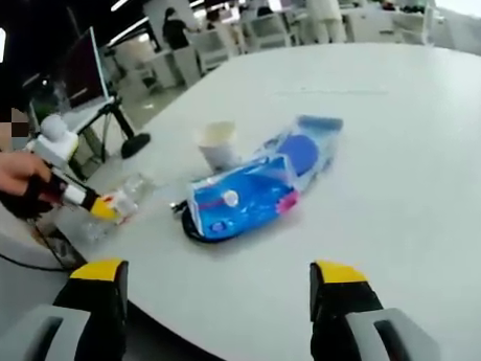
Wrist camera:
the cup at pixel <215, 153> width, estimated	0.051 meters
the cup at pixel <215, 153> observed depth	0.320 meters
